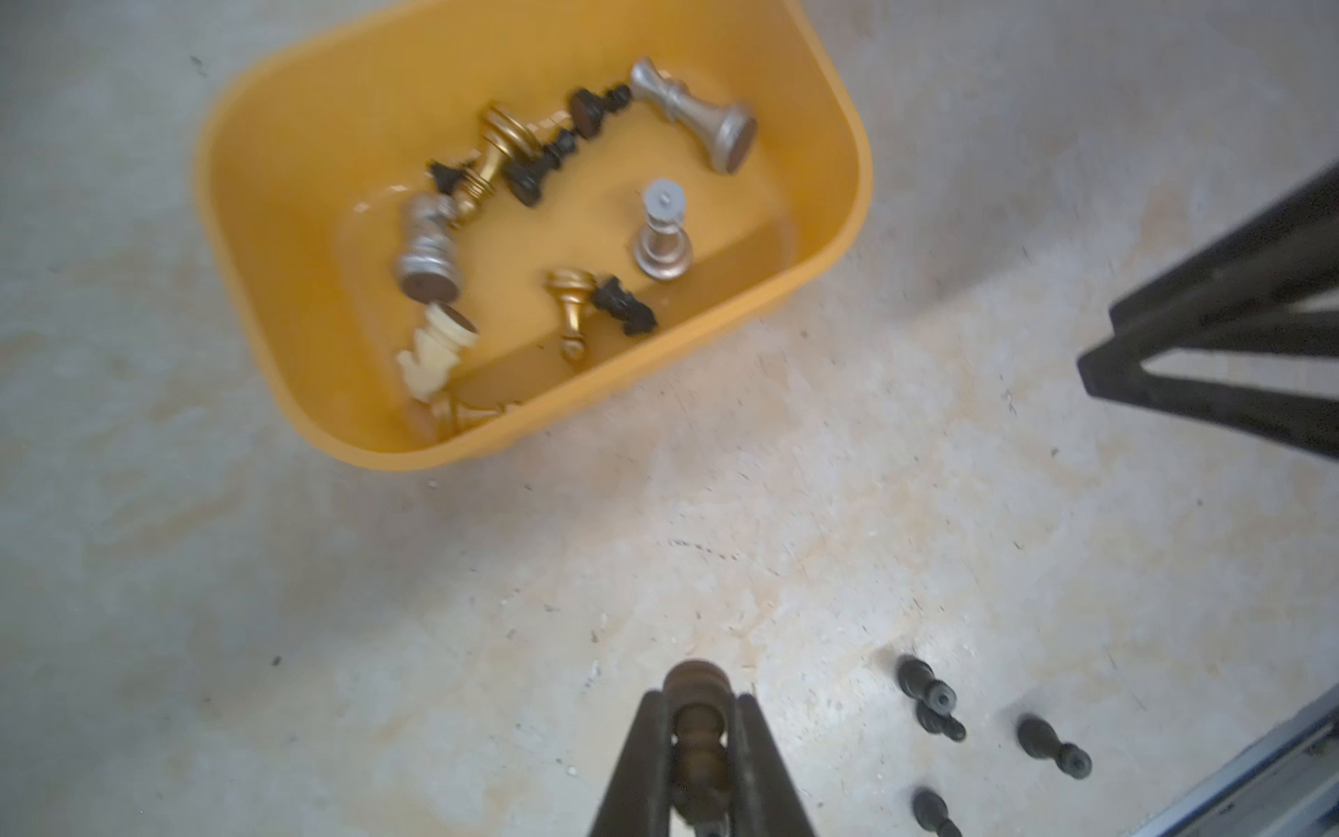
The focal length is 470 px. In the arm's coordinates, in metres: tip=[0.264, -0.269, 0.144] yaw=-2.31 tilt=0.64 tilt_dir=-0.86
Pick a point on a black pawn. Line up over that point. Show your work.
Black pawn: at (588, 106)
Where the gripper would land: (681, 701)
Offset right in the picture ≈ -0.037 m
Offset up in the picture ≈ 0.226 m
Picture right, in the arm's axes = (cos(yaw), sin(yaw)) = (cos(-2.31), sin(-2.31)) = (-0.674, -0.739)
Picture up, in the arm's axes = (-sin(yaw), cos(yaw)) = (0.739, -0.674)
Move = offset right · picture right + offset up · picture up = -0.037 · (-0.674, -0.739) + 0.226 · (0.739, -0.674) = (0.192, -0.125) m
Target = tip + move = (0.264, -0.269) + (0.192, -0.125) = (0.456, -0.394) m
Distance to move = √(0.192² + (-0.125)²) = 0.229 m
Already lined up (within 0.02 m)? 0.229 ≥ 0.02, so no
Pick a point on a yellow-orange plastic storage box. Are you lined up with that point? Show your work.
Yellow-orange plastic storage box: at (328, 129)
Where the gripper would land: (681, 701)
Offset right in the picture ≈ -0.148 m
Offset up in the picture ≈ 0.194 m
Picture right, in the arm's axes = (cos(yaw), sin(yaw)) = (cos(-2.31), sin(-2.31)) = (-0.674, -0.739)
Picture up, in the arm's axes = (-sin(yaw), cos(yaw)) = (0.739, -0.674)
Move = offset right · picture right + offset up · picture up = -0.148 · (-0.674, -0.739) + 0.194 · (0.739, -0.674) = (0.243, -0.021) m
Target = tip + move = (0.264, -0.269) + (0.243, -0.021) = (0.507, -0.290) m
Distance to move = √(0.243² + (-0.021)²) = 0.244 m
Lined up (within 0.02 m)? 0.244 ≥ 0.02, so no
